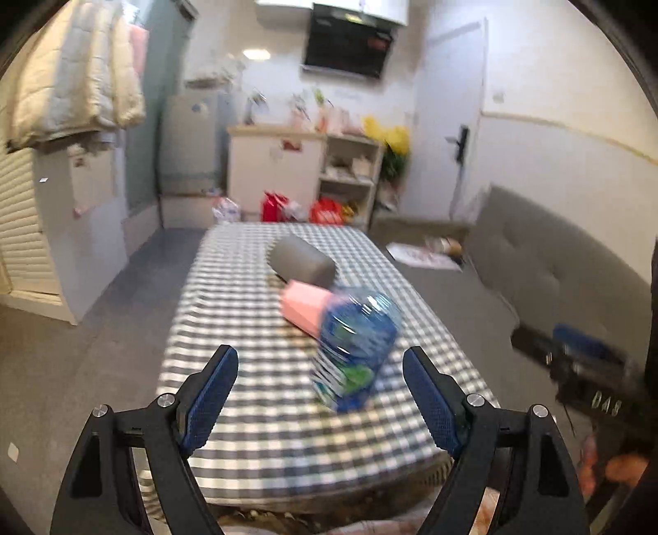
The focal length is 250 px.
Range to point (112, 234) in cm? Reply in plain English.
Answer:
Looks like 106 cm.
What's the camera's distance to point (137, 280) in cm? Reply in plain English.
Answer:
Roughly 115 cm.
Of point (377, 192) and point (454, 347), which lies nearer to the camera? Reply in plain English.
Answer:
Point (454, 347) is nearer.
